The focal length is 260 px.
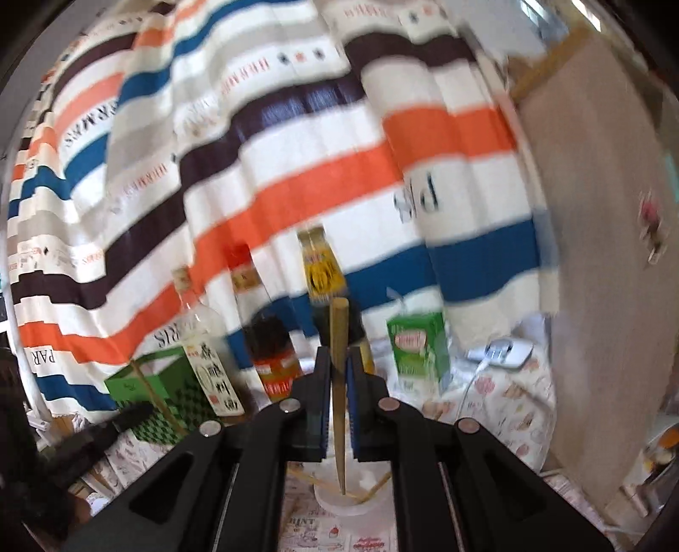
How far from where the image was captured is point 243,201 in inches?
13.35

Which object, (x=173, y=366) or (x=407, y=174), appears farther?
(x=173, y=366)

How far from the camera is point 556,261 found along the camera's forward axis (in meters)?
0.208

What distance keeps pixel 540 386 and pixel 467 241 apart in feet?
0.766

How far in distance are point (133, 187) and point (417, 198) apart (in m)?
0.419

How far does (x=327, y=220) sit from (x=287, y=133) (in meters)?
0.125

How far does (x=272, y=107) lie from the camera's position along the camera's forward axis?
27.2 centimetres

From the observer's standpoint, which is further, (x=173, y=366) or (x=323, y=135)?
(x=173, y=366)

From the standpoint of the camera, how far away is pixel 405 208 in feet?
1.018

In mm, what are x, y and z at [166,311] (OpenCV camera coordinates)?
(-311, 46, 398)

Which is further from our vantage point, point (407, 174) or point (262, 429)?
point (407, 174)

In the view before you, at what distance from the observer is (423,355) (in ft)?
0.970

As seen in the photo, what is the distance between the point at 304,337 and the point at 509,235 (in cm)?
29.2

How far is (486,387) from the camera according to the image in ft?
0.912

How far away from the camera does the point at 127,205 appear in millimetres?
298

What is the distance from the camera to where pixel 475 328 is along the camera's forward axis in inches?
9.17

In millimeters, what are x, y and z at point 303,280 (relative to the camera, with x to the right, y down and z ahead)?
(-43, -8, 321)
